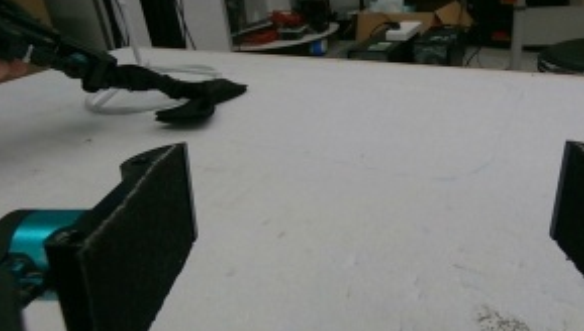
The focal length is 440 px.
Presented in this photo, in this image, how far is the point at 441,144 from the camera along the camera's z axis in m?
0.279

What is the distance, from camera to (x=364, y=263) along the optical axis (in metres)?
0.193

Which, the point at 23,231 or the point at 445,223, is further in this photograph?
the point at 445,223

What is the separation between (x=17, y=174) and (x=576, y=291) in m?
0.350

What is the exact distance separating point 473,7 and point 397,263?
264.9cm

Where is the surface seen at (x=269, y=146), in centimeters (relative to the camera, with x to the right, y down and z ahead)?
(-1.5, -1.4, 31.2)

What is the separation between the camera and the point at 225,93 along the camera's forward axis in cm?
40.3

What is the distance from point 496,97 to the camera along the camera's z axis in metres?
0.335

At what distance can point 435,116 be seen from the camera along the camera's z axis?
0.320m

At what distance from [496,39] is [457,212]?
258.3 cm

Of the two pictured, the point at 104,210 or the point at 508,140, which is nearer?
the point at 104,210

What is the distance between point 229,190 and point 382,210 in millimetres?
93

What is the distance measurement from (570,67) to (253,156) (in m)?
1.026

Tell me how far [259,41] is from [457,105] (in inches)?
93.05

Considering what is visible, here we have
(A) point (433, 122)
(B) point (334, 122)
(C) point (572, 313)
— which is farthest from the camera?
(B) point (334, 122)

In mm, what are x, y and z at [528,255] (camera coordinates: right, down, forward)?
(101, 39, 181)

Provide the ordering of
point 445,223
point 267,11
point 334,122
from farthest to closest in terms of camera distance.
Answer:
point 267,11 → point 334,122 → point 445,223

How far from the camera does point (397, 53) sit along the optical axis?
160.4 centimetres

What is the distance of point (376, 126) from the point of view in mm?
318

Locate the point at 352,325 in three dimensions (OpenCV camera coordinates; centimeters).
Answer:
(2.3, 6.0, 16.5)

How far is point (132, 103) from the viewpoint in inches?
17.41

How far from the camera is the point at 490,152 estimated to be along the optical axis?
26.1 centimetres

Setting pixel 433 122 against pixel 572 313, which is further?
pixel 433 122
